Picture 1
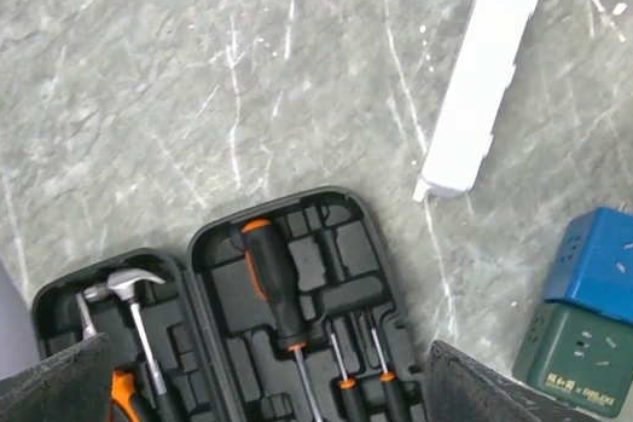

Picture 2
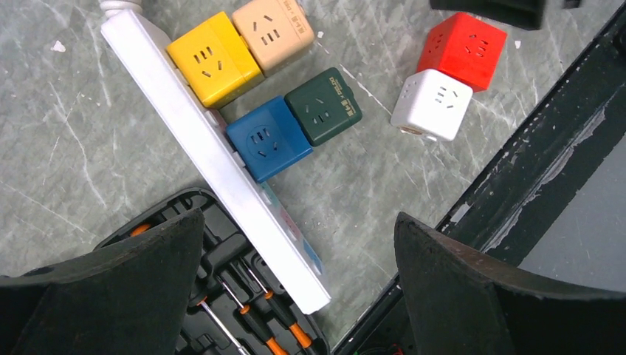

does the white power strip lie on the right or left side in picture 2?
Left
